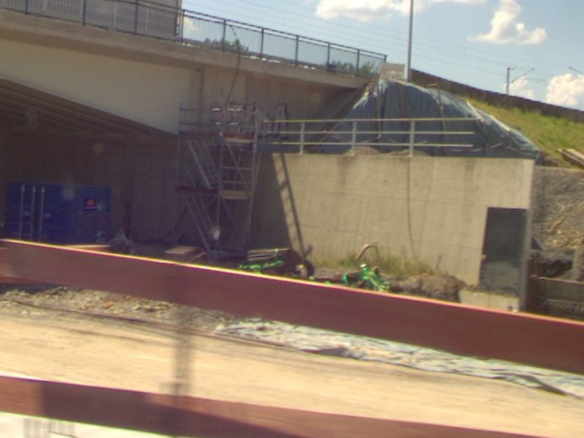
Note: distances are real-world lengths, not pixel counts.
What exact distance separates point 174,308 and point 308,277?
10419 mm

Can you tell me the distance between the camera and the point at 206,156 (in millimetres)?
32194

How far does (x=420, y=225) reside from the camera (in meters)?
28.6

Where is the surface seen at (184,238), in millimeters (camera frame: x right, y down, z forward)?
(-4311, 733, 34668)

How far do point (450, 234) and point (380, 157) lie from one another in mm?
6445

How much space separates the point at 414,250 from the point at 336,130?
10.9 metres

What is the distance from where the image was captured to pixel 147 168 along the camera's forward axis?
3549 cm

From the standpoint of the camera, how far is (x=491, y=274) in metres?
26.7

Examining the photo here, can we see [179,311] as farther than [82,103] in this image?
No

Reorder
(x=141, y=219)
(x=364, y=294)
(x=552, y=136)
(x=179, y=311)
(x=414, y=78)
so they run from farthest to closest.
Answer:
(x=552, y=136)
(x=414, y=78)
(x=141, y=219)
(x=364, y=294)
(x=179, y=311)

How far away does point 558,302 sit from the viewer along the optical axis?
28075mm

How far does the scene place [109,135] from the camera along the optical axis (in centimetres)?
3610

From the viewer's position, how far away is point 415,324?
25544mm

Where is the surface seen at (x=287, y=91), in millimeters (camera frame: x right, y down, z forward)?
(-260, -5428, 38344)

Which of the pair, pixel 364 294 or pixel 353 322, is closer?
pixel 353 322

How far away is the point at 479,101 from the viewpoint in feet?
163

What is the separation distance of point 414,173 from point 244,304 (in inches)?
426

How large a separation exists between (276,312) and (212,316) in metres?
1.79

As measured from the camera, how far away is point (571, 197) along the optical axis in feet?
113

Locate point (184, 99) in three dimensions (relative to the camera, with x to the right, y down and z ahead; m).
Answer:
(-4.28, -4.60, 34.23)

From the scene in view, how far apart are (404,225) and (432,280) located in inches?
90.0

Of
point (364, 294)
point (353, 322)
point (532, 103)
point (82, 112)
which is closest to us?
point (353, 322)

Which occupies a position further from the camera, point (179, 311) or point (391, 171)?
point (391, 171)
